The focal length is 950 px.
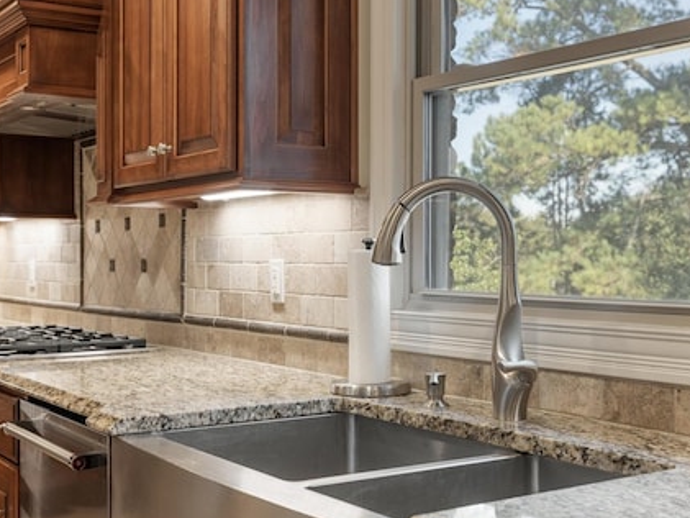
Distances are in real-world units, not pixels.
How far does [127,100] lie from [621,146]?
1.42 metres

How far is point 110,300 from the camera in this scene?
3.61m

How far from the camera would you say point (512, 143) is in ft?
6.82

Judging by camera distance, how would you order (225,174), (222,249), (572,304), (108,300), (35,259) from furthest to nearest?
(35,259) → (108,300) → (222,249) → (225,174) → (572,304)

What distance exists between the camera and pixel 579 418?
5.71 ft

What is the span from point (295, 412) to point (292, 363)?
2.03ft

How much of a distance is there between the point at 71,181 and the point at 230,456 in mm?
2483

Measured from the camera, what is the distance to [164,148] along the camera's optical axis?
242cm

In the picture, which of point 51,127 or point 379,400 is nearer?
point 379,400

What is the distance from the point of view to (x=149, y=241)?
3.34 metres

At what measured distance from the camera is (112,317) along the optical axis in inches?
141

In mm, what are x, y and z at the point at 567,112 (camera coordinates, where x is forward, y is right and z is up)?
(1948, 457, 301)

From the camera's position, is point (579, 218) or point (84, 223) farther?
point (84, 223)

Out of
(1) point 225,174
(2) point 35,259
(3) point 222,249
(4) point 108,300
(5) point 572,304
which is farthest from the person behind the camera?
(2) point 35,259

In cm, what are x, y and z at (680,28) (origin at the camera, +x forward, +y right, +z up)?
(167, 59, 40)

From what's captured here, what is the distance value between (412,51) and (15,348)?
153cm

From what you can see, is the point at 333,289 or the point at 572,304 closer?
the point at 572,304

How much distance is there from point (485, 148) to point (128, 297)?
5.86ft

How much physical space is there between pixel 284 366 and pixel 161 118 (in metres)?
0.74

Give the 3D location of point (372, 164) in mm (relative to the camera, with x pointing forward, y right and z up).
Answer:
(2256, 66, 224)

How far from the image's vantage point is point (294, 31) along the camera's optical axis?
7.31 ft

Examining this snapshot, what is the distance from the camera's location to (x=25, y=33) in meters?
2.88

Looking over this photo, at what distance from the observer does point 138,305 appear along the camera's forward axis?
3.40m
